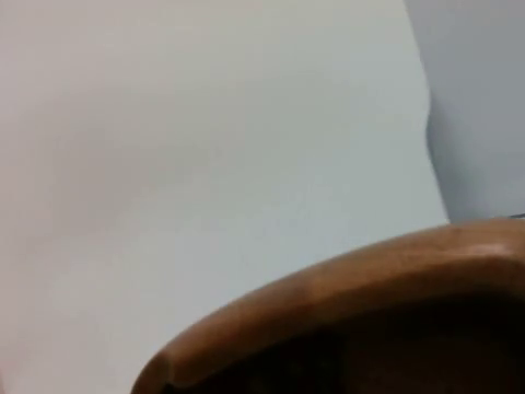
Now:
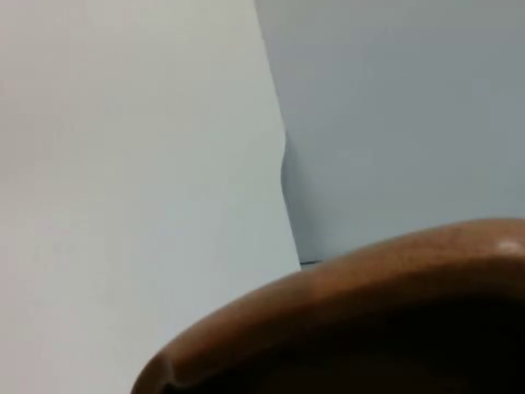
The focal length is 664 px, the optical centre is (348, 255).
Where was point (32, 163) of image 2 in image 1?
[167, 145]
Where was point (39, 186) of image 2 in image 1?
[175, 166]
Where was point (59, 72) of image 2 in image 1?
[187, 54]
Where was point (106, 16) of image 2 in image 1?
out of view
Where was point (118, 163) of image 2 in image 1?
[249, 138]
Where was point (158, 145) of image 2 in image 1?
[287, 116]
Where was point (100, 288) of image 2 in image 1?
[238, 260]
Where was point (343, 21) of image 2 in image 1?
out of view
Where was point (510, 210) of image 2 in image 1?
out of view
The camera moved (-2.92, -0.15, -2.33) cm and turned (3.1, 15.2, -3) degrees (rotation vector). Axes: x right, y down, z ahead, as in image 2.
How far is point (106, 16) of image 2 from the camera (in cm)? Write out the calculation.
Same point in image 1: out of view, so can't triangulate
Depth by eye ≈ 47.9 cm
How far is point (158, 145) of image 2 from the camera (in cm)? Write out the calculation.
Same point in image 1: (287, 116)
Lens distortion: small
Corrected for the turn = (287, 116) rotated by (-3.1, -15.2, 3) degrees = (109, 138)
Parallax in x = 109 - 158 = -49 px
Pixels from centre = 109 - 348 = -239 px
Depth = (focal length * move right - pixels from centre * move ahead) / parallax = (664 * (-2.92) - (-239) * (-2.33)) / (-49) = (-1938.88 - 556.87) / (-49) = -2495.75 / (-49) = 50.9 cm
